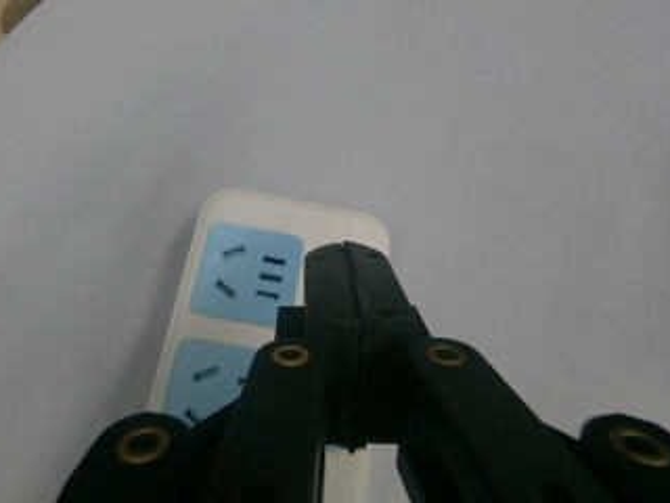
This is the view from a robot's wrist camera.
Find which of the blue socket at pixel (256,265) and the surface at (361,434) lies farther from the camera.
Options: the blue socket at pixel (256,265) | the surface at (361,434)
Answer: the blue socket at pixel (256,265)
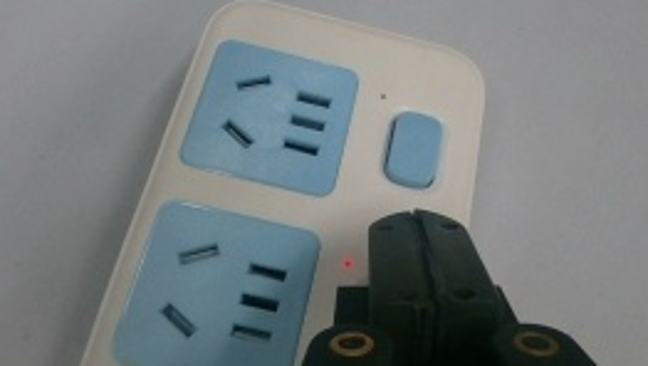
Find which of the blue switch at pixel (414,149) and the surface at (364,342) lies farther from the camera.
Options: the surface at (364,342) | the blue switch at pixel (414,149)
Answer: the blue switch at pixel (414,149)
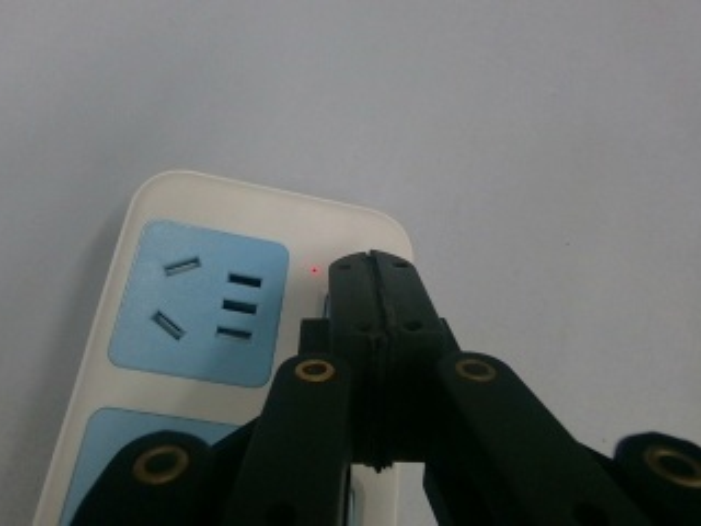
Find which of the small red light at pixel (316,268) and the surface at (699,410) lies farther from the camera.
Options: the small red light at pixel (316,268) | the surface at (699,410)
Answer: the surface at (699,410)
